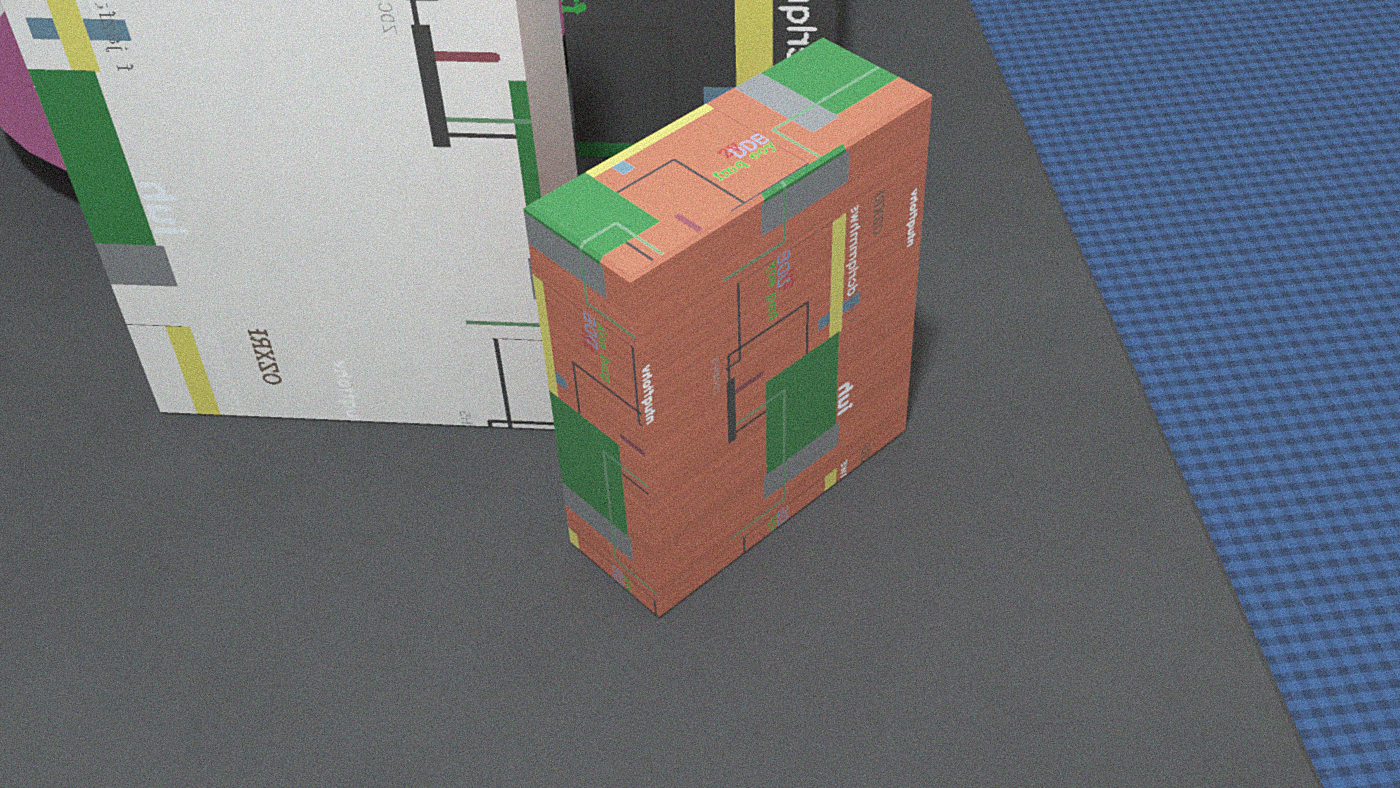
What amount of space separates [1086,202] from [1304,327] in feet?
0.82

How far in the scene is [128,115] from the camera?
308 millimetres

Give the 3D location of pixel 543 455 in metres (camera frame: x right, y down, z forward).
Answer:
(-0.035, 0.014, 0.354)

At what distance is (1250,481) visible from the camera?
130.7 cm

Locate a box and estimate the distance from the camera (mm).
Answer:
(731,314), 283 mm

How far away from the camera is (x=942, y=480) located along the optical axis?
0.34 m

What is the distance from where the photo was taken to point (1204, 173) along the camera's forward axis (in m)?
1.60

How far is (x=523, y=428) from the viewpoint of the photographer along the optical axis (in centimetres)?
36.1

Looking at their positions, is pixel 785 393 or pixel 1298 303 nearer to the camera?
pixel 785 393

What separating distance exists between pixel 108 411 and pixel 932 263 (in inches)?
7.88

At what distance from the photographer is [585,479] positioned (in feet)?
1.03

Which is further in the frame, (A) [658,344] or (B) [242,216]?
(B) [242,216]

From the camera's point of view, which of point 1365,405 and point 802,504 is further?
point 1365,405

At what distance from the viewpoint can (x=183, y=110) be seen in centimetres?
30.6

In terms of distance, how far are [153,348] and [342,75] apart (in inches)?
3.64

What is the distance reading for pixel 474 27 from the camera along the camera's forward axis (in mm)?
287

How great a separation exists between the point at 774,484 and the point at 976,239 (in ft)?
0.36

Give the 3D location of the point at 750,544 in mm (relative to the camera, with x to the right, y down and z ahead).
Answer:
(11, 31, 332)
